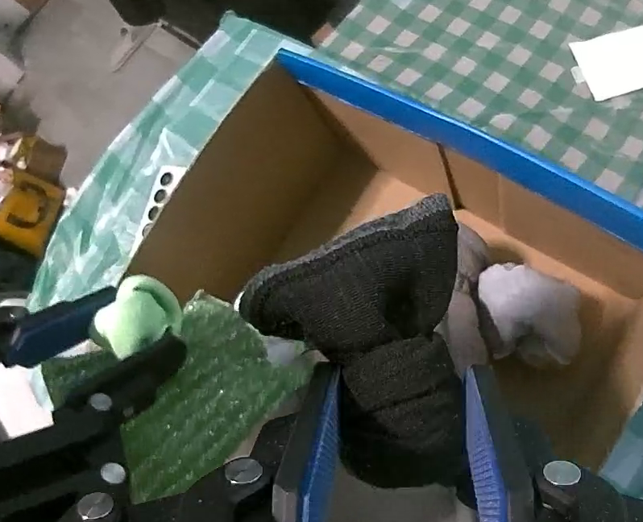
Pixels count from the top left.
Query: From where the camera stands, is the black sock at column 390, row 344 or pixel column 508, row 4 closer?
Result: the black sock at column 390, row 344
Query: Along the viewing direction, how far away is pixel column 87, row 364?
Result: approx. 0.181m
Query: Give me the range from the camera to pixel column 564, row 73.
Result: approx. 0.647m
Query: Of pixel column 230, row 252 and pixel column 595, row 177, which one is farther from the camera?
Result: pixel column 595, row 177
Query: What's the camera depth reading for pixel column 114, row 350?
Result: approx. 0.177m
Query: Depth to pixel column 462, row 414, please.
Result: approx. 0.117m
